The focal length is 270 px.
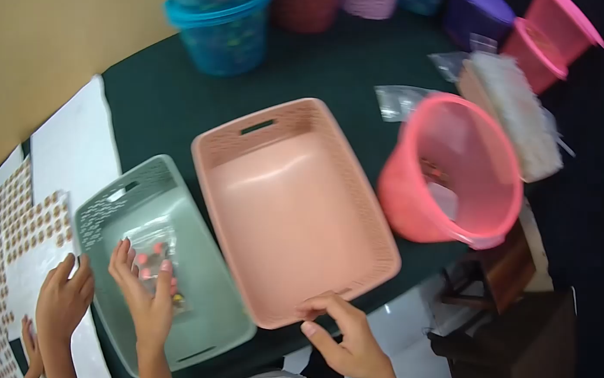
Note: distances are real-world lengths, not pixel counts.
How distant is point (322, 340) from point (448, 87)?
27.29 inches

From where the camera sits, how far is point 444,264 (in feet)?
3.692

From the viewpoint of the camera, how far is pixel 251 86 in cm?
57.5

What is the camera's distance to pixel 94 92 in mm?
513

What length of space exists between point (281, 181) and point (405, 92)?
0.351m

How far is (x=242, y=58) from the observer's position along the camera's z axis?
1.629 feet

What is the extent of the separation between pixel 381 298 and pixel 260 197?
272mm

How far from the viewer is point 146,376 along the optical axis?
214 millimetres

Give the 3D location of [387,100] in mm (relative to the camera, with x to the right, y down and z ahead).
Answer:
(184, -188, 526)

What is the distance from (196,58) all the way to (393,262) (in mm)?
538

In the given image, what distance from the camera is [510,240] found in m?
0.760

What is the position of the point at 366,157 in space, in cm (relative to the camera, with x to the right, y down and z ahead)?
(16.6, -8.0, 67.1)

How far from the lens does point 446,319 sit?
1091 millimetres

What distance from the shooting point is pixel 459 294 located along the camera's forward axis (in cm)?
109.8

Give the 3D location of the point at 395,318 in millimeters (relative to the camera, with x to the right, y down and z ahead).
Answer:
(487, 644, 1168)

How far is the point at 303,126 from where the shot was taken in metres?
0.479
